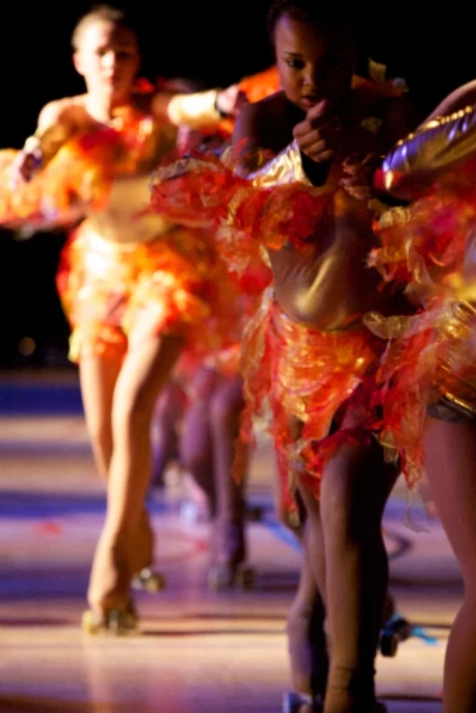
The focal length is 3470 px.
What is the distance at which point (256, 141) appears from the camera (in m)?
7.66

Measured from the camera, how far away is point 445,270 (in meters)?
6.47

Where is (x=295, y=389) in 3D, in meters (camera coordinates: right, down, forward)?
(0.13, 0.08, 7.90)

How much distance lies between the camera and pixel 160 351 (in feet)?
38.9

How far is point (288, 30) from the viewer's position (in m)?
7.58

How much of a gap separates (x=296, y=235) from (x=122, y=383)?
4555 mm

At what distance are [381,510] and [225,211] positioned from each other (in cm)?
89

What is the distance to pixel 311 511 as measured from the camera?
8308 millimetres

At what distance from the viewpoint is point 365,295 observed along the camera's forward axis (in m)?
7.67

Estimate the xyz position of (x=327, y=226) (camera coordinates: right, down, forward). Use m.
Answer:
(0.20, -0.29, 7.61)

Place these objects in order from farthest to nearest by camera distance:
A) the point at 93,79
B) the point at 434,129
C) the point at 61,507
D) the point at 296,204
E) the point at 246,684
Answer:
the point at 61,507
the point at 93,79
the point at 246,684
the point at 296,204
the point at 434,129

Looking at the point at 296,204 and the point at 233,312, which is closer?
the point at 296,204

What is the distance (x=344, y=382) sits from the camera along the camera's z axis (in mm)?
7761

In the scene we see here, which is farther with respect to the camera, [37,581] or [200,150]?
[37,581]

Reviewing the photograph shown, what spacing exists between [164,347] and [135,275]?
0.33m

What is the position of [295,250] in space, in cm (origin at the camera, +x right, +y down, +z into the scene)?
(13, -23, 763)

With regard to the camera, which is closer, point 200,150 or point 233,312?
point 200,150

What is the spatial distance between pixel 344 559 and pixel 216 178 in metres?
0.95

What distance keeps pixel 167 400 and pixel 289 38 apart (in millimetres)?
11589

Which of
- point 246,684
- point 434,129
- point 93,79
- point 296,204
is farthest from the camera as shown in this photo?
point 93,79

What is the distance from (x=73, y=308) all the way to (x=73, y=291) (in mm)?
175

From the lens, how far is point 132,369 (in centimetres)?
1185

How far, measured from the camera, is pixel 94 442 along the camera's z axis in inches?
489
